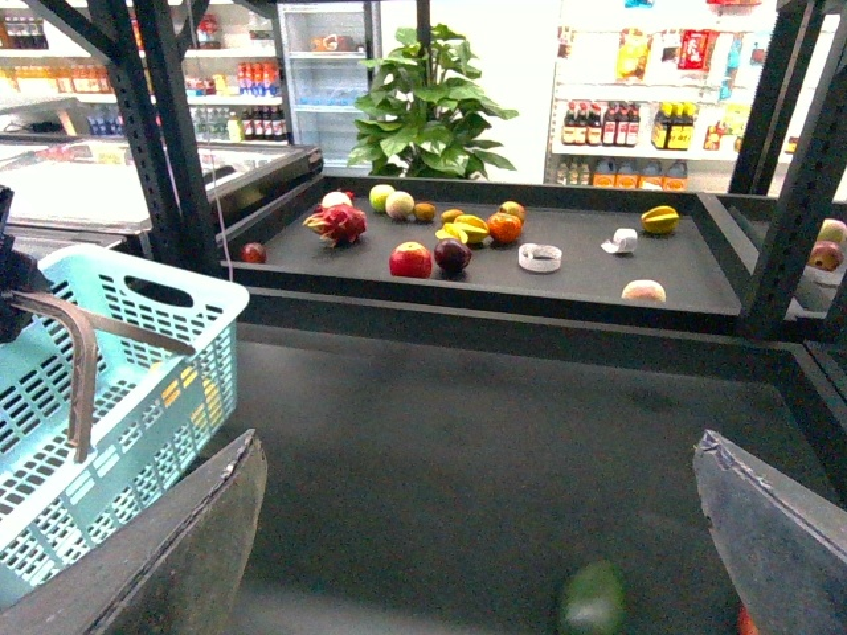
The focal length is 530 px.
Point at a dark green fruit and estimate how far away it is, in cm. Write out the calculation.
Location: (592, 599)
Opposite edges: (561, 597), (625, 597)
Size in the image = 625 - 561 = 64 px
Actual size ≈ 5.8 cm
Distance from the camera = focal length · actual size / size in the image = 530 · 5.8 / 64 = 48.0 cm
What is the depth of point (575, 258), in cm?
123.9
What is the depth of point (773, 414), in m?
0.76
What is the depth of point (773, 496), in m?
0.08
